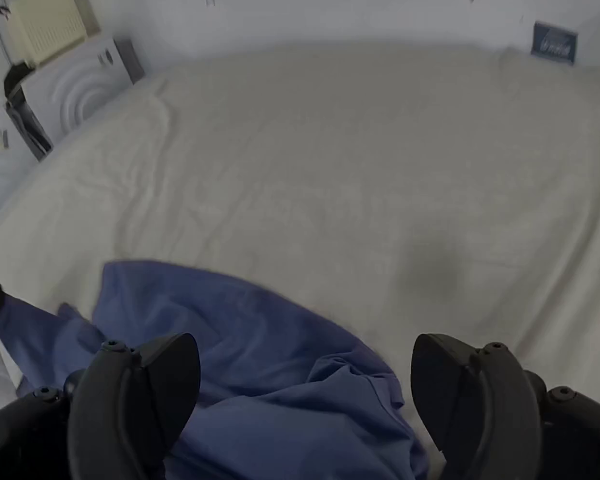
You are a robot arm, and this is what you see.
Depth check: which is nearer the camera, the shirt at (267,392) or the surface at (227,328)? The shirt at (267,392).
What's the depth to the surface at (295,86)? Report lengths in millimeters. 497 millimeters.
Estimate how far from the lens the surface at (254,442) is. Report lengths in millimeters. 153 millimeters.
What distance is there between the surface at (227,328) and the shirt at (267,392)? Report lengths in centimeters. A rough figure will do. 7 centimeters.
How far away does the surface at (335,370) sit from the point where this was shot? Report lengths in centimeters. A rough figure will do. 18 centimeters.
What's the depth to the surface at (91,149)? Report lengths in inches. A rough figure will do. 22 inches.
